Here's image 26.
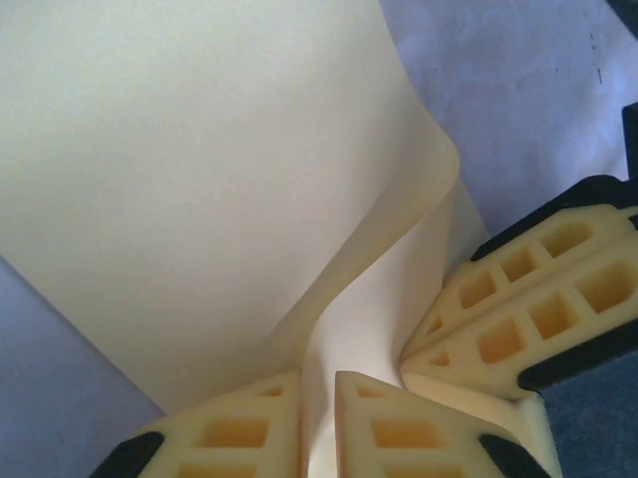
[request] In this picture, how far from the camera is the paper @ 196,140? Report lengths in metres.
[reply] 0.084
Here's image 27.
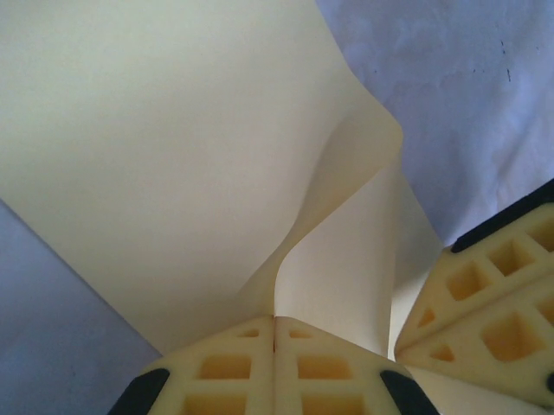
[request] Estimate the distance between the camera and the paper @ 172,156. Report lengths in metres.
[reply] 0.082
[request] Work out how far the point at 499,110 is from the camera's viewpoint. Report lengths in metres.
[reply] 0.167
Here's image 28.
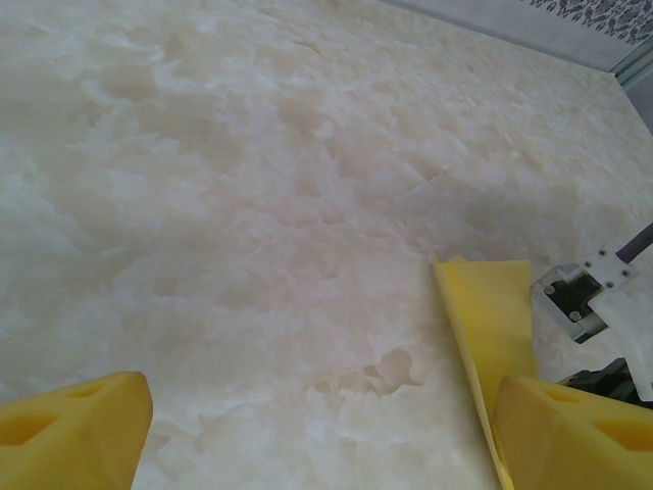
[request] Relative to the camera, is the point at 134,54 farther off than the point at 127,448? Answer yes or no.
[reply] yes
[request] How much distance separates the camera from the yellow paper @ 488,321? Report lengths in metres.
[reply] 0.293
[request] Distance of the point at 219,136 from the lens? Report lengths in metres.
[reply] 0.301
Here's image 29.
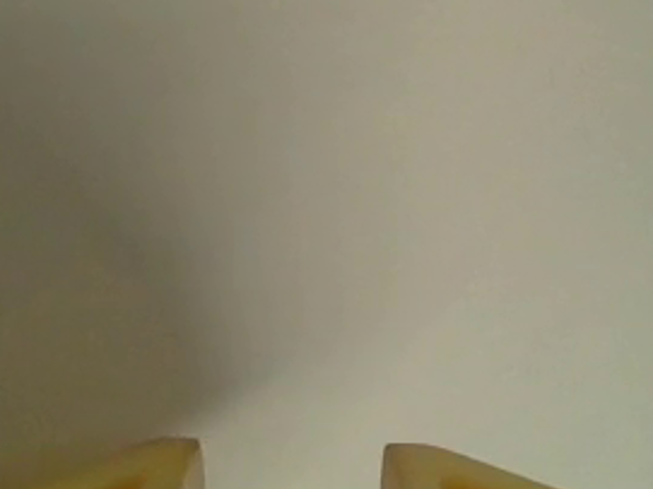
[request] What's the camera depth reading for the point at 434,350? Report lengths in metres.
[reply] 0.129
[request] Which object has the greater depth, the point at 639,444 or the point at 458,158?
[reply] point at 639,444
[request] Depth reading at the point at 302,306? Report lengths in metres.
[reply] 0.111
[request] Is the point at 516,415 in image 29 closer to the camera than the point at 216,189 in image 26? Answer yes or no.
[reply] no
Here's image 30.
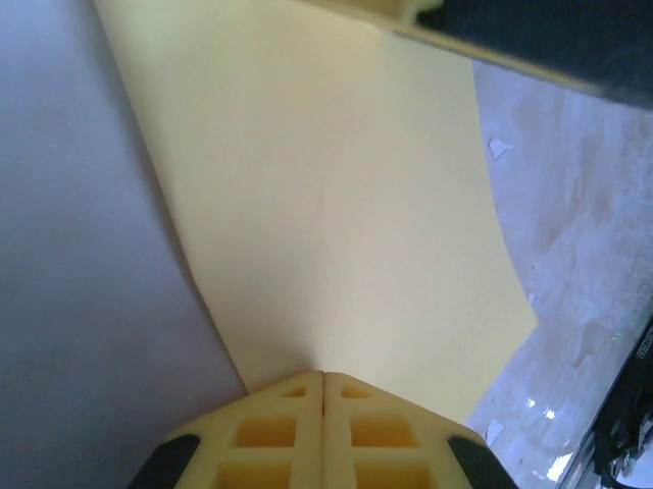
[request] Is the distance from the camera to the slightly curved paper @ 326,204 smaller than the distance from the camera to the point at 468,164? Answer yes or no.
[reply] yes
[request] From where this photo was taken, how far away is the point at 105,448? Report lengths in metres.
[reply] 0.067
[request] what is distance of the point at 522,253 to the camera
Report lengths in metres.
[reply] 0.155
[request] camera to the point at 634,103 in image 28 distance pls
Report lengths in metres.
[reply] 0.724
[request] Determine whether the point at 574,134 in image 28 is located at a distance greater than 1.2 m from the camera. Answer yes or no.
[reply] no
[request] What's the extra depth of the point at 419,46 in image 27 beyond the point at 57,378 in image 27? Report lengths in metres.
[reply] 0.063
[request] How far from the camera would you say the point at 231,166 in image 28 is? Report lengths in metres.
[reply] 0.294
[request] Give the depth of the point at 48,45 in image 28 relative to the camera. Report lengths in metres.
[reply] 0.278
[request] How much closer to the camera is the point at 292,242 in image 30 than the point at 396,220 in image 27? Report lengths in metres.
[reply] 0.041
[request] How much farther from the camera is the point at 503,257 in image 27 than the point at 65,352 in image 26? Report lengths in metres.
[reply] 0.020
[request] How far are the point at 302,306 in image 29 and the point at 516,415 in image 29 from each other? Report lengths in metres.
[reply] 0.049
